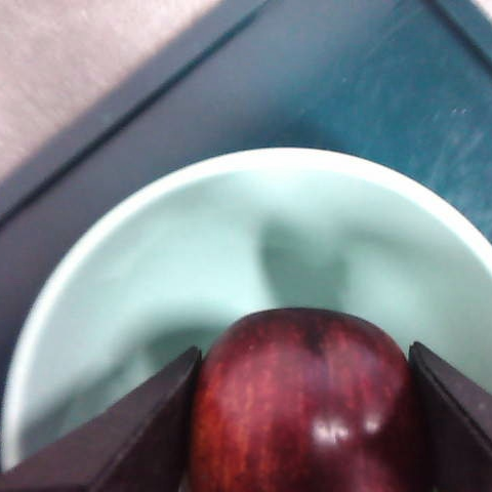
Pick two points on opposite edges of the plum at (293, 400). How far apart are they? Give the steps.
Actual size ~ 4.7 cm
Endpoints: (194, 400), (414, 400)
Size in pixels = 414 - 194 = 220 px
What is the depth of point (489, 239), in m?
0.174
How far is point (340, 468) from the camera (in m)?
0.084
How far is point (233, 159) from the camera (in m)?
0.114
